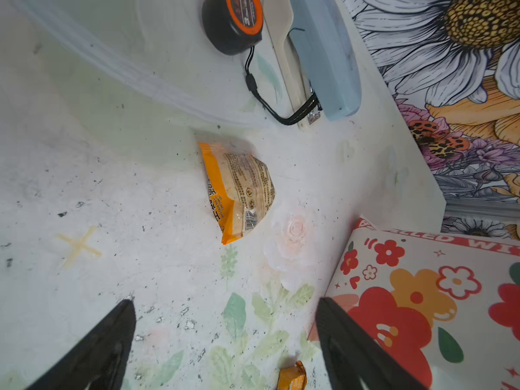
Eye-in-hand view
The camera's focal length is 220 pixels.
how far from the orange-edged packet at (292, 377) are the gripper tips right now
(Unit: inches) 10.7 in
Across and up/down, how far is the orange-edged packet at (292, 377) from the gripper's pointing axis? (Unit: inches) right: 3.4 in / down: 9.5 in
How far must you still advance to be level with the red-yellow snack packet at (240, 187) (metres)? 0.123 m
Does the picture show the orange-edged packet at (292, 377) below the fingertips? yes
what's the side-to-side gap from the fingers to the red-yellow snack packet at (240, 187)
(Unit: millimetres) right: 14 mm
